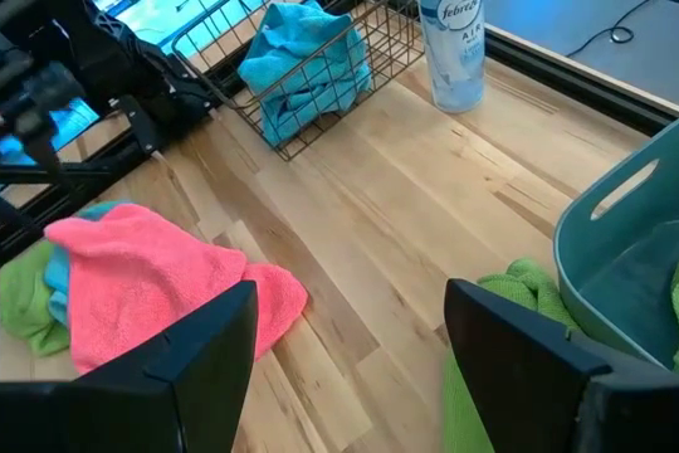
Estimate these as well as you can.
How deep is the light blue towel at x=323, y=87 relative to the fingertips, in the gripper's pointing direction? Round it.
Approx. 42cm
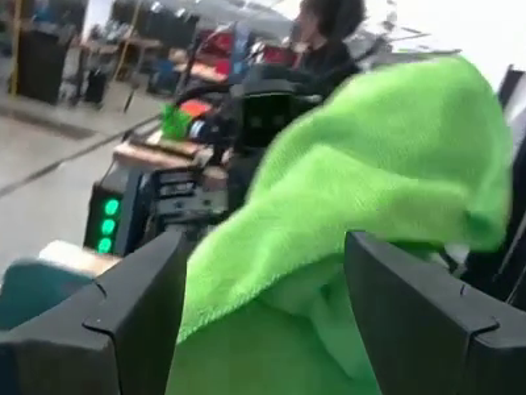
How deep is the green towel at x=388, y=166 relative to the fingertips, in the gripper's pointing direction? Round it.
Approx. 10cm
